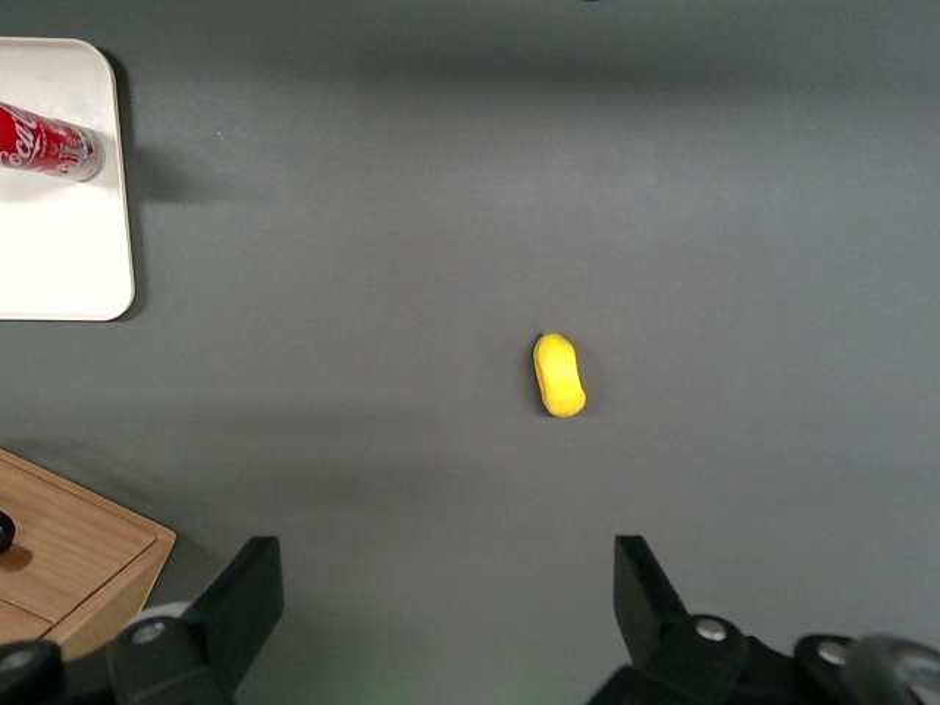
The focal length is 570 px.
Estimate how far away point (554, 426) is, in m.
0.619
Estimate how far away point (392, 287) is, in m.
0.589
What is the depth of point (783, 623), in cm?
66.8
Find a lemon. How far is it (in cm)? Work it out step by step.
Position in the image: (558, 373)
Opposite edges: (548, 332), (568, 418)
Size in the image = sqrt((568 - 548)^2 + (418 - 332)^2) = 88 px
Physical size: about 8.9 cm
Depth = focal length * physical size / size in the image = 570 * 8.9 / 88 = 57.6 cm
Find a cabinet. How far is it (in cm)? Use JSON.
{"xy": [66, 566], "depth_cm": 50.9}
